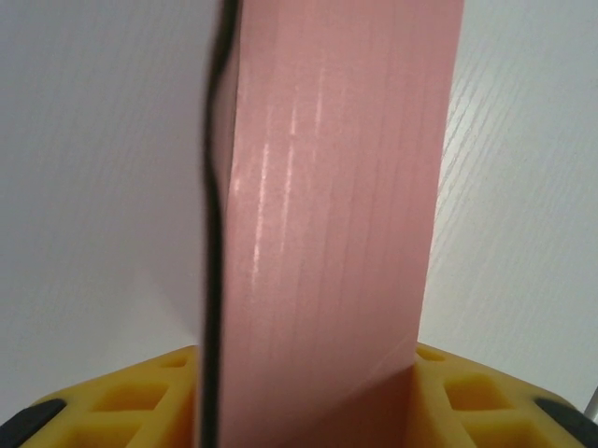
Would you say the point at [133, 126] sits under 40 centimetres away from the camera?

yep

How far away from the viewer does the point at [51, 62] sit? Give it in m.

0.145 metres

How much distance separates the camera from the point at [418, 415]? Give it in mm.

63 millimetres

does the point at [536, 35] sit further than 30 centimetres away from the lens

nope

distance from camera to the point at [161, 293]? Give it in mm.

159 millimetres

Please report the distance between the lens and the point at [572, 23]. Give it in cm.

16.7 centimetres

